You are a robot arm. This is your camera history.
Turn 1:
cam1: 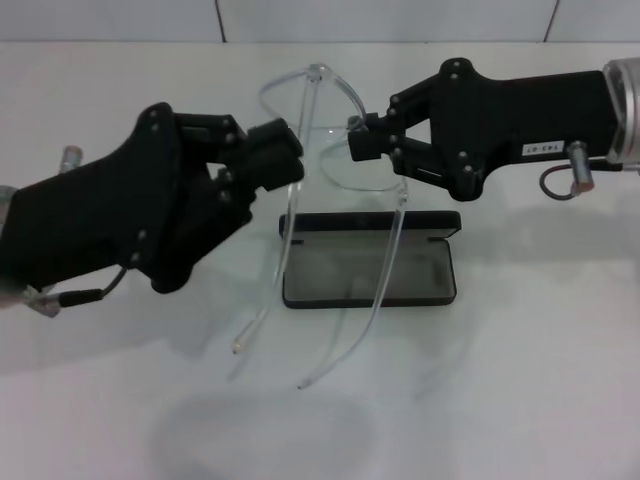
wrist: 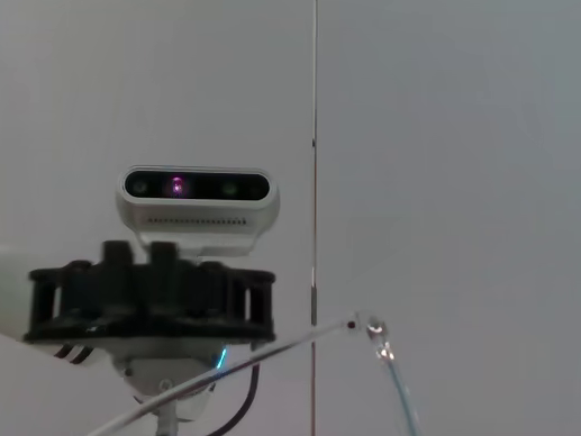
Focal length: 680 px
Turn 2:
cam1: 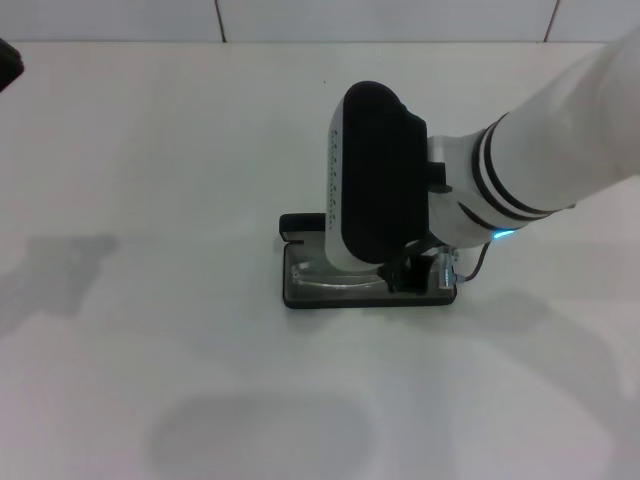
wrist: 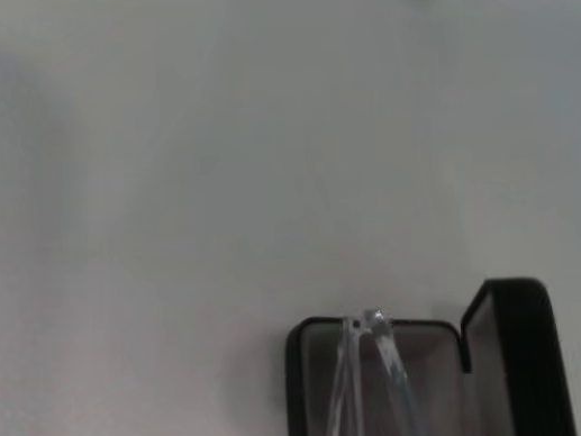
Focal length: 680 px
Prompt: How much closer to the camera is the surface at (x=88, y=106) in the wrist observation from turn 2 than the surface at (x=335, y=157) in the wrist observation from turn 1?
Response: 0.503 m.

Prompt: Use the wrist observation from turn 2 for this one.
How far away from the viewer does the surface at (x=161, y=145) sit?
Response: Around 0.266 m.

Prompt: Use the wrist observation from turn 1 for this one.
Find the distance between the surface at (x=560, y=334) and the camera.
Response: Around 0.804 m.

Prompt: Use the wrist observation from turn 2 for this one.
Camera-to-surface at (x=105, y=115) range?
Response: Around 0.263 m.

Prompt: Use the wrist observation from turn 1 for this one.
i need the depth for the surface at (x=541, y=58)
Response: Around 0.748 m.

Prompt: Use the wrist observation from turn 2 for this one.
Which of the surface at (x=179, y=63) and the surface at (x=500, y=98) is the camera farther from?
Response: The surface at (x=500, y=98).

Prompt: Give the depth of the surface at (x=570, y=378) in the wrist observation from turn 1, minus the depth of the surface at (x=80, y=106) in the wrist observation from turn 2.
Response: 0.551 m.

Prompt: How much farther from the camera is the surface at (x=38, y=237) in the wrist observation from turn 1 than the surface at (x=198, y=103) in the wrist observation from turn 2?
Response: 0.486 m.

